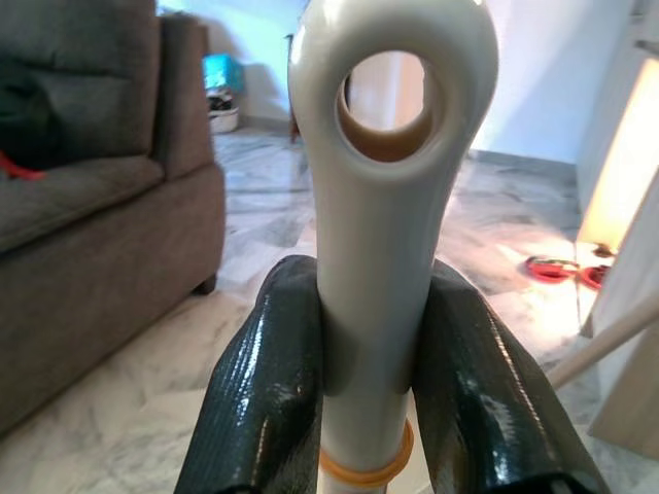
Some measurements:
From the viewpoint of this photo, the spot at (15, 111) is 838 mm away.
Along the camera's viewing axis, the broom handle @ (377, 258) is 65 mm out.
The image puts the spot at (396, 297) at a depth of 70 mm.
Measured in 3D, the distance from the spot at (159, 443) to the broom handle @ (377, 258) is 1061 mm.
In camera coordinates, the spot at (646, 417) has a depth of 906 mm.
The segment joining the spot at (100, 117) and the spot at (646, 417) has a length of 1382 mm.
